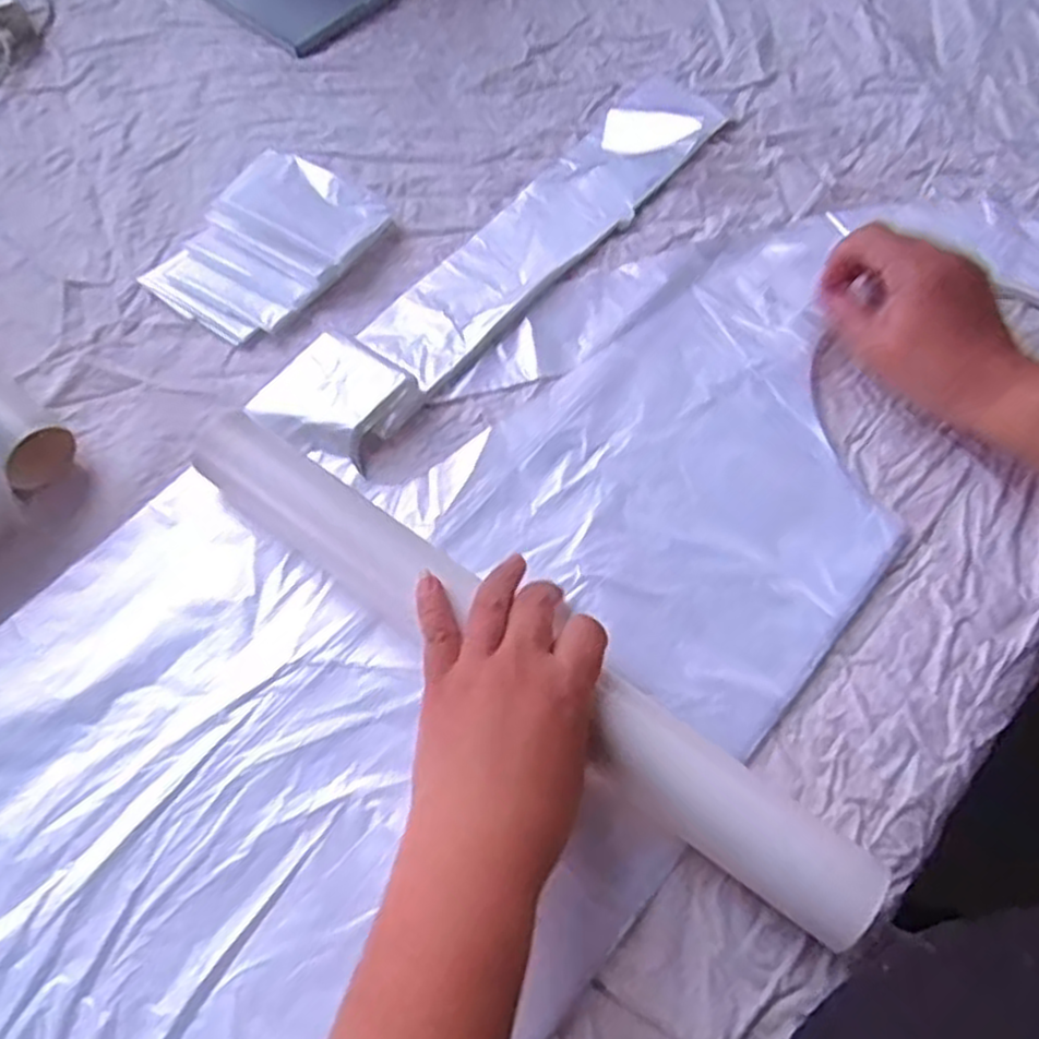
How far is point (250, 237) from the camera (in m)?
0.50
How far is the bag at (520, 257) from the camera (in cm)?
52.4
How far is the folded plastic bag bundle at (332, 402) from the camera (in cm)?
45.7
